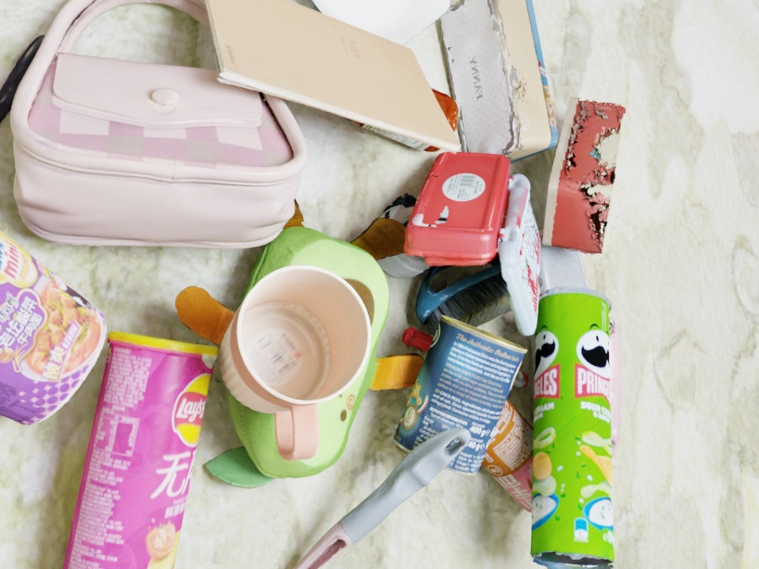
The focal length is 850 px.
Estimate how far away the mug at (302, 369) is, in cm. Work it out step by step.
Edge pixels: (363, 300), (277, 448)
True size across the line of sight ≈ 11.1 cm
Apparent size = √((363 − 277)² + (448 − 300)²) = 171 px
Depth = focal length × true size ÷ apparent size = 850 × 11.1 ÷ 171 = 55.2 cm
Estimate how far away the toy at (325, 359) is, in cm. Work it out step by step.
Edge pixels: (296, 207), (294, 478)
True size across the line of sight ≈ 21.2 cm
Apparent size = √((296 − 294)² + (478 − 207)²) = 271 px
Depth = focal length × true size ÷ apparent size = 850 × 21.2 ÷ 271 = 66.5 cm
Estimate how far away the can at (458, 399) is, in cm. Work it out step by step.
Edge pixels: (503, 340), (449, 469)
True size across the line of sight ≈ 11.4 cm
Apparent size = √((503 − 449)² + (469 − 340)²) = 140 px
Depth = focal length × true size ÷ apparent size = 850 × 11.4 ÷ 140 = 69.2 cm
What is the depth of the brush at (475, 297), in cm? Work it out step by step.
Edge pixels: (415, 315), (522, 299)
True size across the line of sight ≈ 10.2 cm
Apparent size = √((522 − 415)² + (315 − 299)²) = 108 px
Depth = focal length × true size ÷ apparent size = 850 × 10.2 ÷ 108 = 80.3 cm
